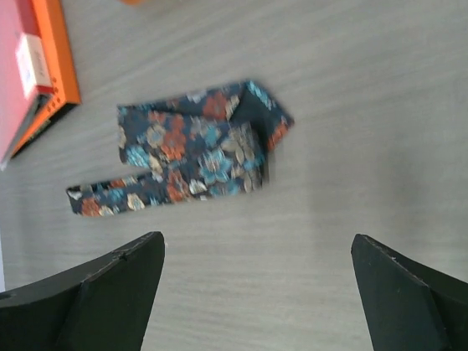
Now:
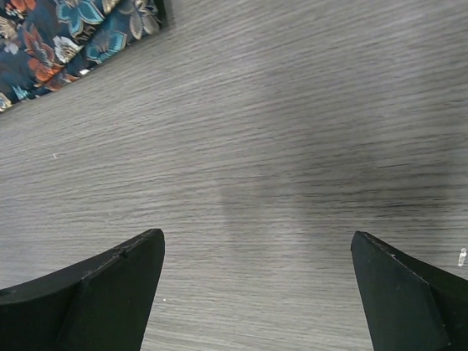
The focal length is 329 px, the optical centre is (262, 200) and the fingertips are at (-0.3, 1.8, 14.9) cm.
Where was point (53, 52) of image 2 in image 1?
[187, 186]
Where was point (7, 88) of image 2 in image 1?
[145, 197]
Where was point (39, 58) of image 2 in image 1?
[176, 187]
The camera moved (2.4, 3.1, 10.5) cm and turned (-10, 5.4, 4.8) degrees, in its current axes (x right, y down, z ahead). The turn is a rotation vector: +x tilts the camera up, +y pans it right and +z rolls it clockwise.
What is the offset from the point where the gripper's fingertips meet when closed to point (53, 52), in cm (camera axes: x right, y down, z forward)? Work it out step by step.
Match in image 1: (187, 186)
Lens distortion: small
With the camera's turn undone = (187, 186) rotated by (10, -5.4, -4.8) degrees = (148, 134)
Shift in x = 148 - 53 = 95 px
Pixels from centre = 148 - 262 = -114 px
Depth = (focal length * move right - pixels from centre * move ahead) / shift = (329 * 2.4 - (-114) * 10.5) / 95 = (789.6 - (-1197)) / 95 = 1986.6 / 95 = 20.9 cm
Right of the camera ~ -13.5 cm
Down from the camera ~ -9.6 cm
Offset = (right, down, depth) - fingertips = (-13.5, -9.6, 20.9) - (-0.3, 1.8, 14.9) = (-13.2, -11.4, 6.0) cm
Between the fingers? no
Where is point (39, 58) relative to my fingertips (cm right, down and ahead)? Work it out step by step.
Match in image 1: (176, 187)
Lens distortion: small
With the camera's turn undone = (176, 187) rotated by (10, -5.4, -4.8) degrees = (136, 136)
Shift in x = 136 - 39 = 97 px
Pixels from centre = 136 - 262 = -126 px
Depth = (focal length * move right - pixels from centre * move ahead) / shift = (329 * 2.4 - (-126) * 10.5) / 97 = (789.6 - (-1323)) / 97 = 2112.6 / 97 = 21.8 cm
Right of the camera ~ -15.0 cm
Down from the camera ~ -9.6 cm
Offset = (right, down, depth) - fingertips = (-15.0, -9.6, 21.8) - (-0.3, 1.8, 14.9) = (-14.7, -11.4, 6.9) cm
Between the fingers? no
